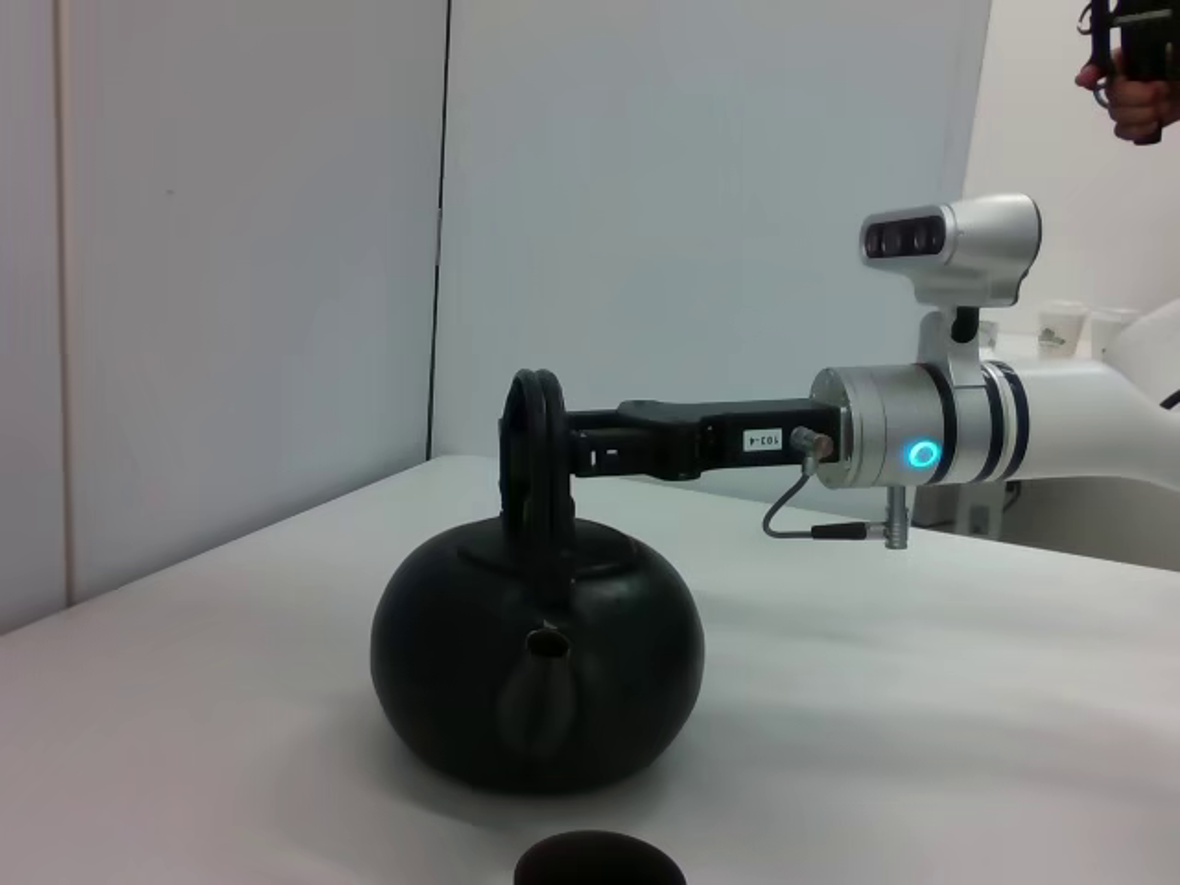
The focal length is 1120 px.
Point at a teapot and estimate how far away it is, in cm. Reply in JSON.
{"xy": [539, 659], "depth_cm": 39.8}
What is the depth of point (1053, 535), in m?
1.84
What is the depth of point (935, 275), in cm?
47.6
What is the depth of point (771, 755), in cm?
47.7
